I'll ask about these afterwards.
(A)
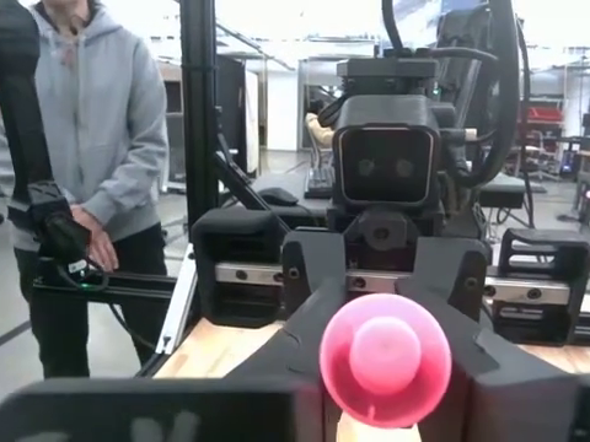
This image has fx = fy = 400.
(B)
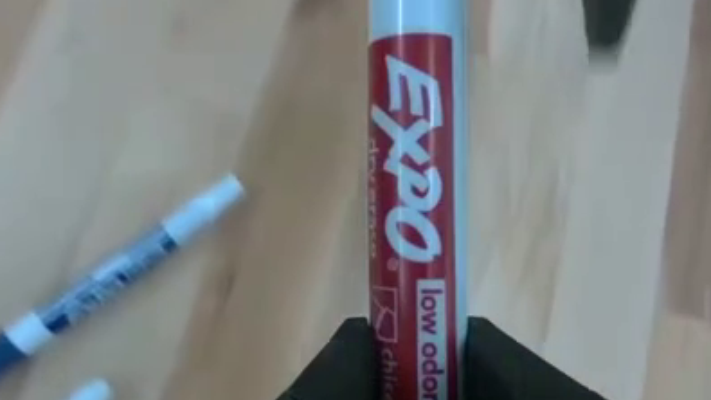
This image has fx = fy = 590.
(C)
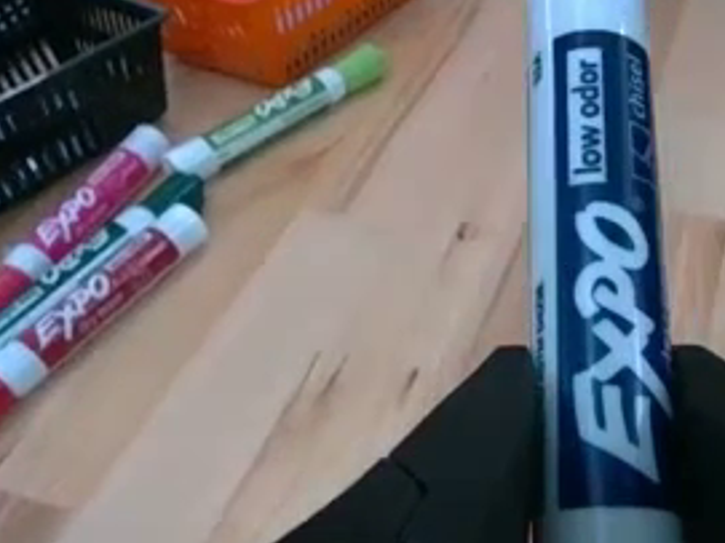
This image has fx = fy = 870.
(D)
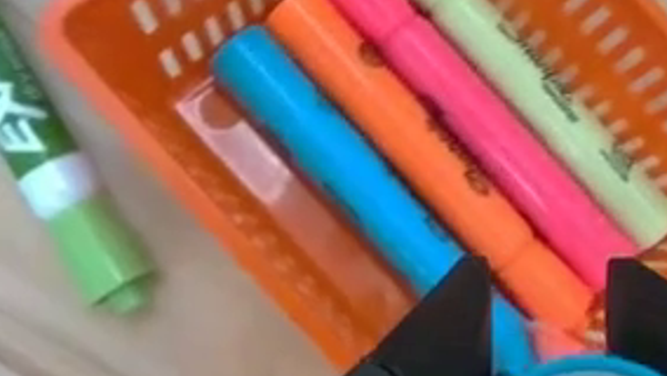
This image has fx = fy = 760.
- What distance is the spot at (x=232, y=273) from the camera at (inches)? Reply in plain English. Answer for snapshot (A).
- Estimated at 8.0 inches.
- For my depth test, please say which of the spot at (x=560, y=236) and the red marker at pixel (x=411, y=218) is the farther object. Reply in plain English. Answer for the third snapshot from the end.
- the spot at (x=560, y=236)
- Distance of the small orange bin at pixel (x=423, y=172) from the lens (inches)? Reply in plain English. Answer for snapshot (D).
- Depth: 8.0 inches.
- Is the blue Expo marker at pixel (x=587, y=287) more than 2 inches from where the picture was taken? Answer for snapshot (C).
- yes
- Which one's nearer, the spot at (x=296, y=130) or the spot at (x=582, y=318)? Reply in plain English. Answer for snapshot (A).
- The spot at (x=582, y=318) is closest.
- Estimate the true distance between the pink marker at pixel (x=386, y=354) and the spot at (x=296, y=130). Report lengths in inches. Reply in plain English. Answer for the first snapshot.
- That's roughly 181.2 inches.
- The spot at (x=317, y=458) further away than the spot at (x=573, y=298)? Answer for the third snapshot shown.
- yes
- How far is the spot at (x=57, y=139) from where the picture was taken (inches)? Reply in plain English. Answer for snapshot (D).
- Around 7.9 inches.
